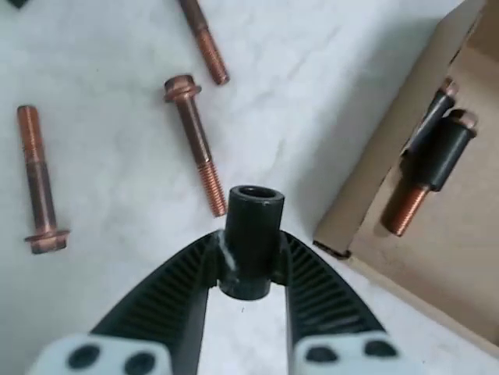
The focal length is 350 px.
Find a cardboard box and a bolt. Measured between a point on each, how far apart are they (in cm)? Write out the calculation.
Cardboard box: at (442, 267), depth ~ 21.2 cm
Bolt: at (49, 238), depth ~ 17.9 cm
Difference across the image ~ 21.8 cm
Depth difference = 21.2 - 17.9 = 3.3 cm
Total distance = sqrt(difference across the image**2 + depth difference**2) = sqrt(21.8**2 + 3.3**2) = 22.0 cm
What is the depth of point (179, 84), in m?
0.18
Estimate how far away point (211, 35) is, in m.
0.19
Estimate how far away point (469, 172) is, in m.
0.21
